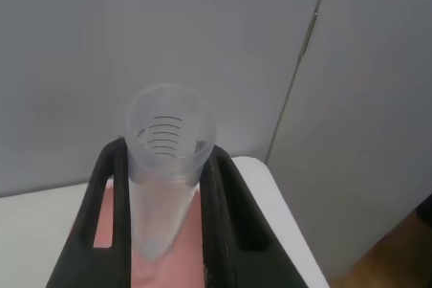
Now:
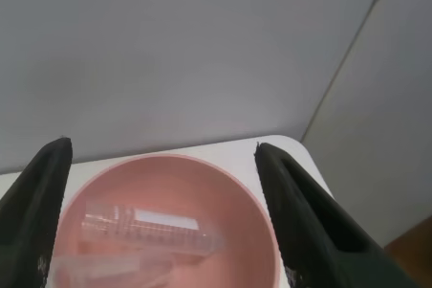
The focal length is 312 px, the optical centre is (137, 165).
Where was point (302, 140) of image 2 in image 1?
[266, 161]
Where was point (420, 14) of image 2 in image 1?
[331, 67]
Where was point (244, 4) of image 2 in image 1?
[199, 65]
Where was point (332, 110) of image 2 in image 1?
[283, 136]
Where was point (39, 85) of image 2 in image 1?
[50, 126]
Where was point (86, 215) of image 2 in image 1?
hidden
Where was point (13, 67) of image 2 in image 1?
[31, 114]
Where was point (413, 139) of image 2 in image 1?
[358, 156]
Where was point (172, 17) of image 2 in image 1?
[147, 76]
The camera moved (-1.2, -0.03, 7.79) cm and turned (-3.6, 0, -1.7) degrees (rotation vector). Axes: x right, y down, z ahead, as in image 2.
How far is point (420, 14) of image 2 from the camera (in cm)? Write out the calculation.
Same point in image 1: (331, 67)
Lens distortion: small
Without the rotation = (331, 67) rotated by (3.6, 0, 1.7) degrees = (338, 51)
Shift in x = 338 − 420 = -82 px
Pixels from centre = 338 − 137 = 201 px
Depth = (focal length × move right − pixels from centre × move ahead) / shift = (312 × (-1.2) − 201 × 7.79) / (-82) = (-374.4 − 1565.79) / (-82) = -1940.19 / (-82) = 23.7 cm
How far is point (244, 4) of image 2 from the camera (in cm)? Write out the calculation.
Same point in image 1: (199, 65)
Lens distortion: small
Without the rotation = (199, 65) rotated by (3.6, 0, 1.7) degrees = (204, 45)
Shift in y = 45 − 4 = 41 px
Pixels from centre = 45 − 165 = -120 px
Depth = (focal length × move down − pixels from centre × move ahead) / shift = (312 × (-0.03) − (-120) × 7.79) / 41 = (-9.36 − (-934.8)) / 41 = 925.44 / 41 = 22.6 cm
